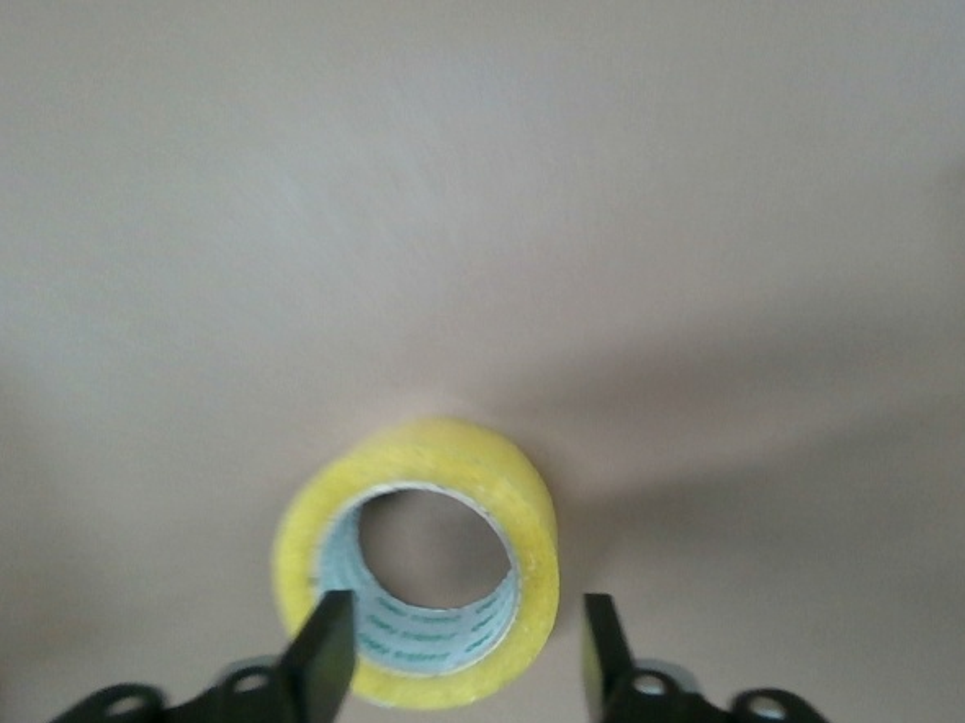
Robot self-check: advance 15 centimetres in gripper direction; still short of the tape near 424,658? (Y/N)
N
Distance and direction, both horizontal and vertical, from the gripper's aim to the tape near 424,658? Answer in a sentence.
Shift 2.4 centimetres left and 5.4 centimetres down.
